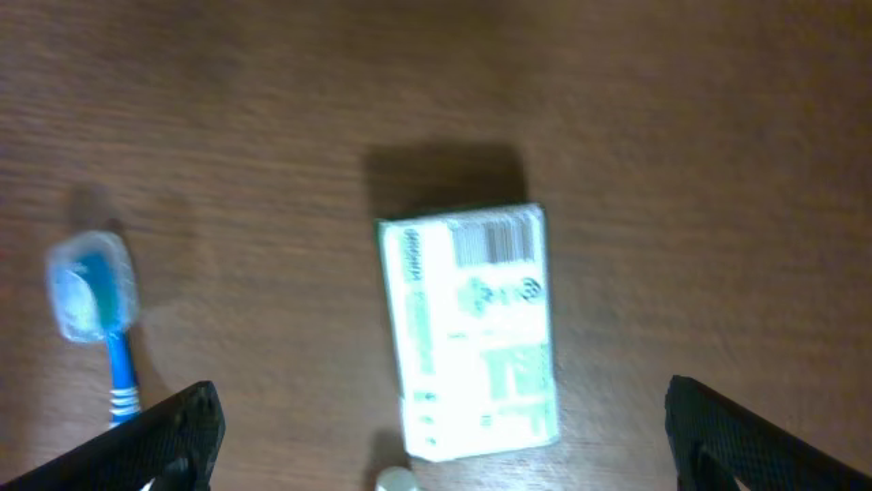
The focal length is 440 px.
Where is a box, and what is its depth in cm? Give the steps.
Pixel: (465, 258)
Opposite edges: (459, 211), (490, 452)
Apparent size = √((490 − 459)² + (452 − 211)²) = 243 px
Real size ≈ 8.5 cm
Distance = focal length × real size ÷ apparent size = 440 × 8.5 ÷ 243 = 15.4 cm
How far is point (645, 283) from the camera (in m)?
0.17
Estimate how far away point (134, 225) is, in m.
0.17
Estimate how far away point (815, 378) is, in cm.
18.1
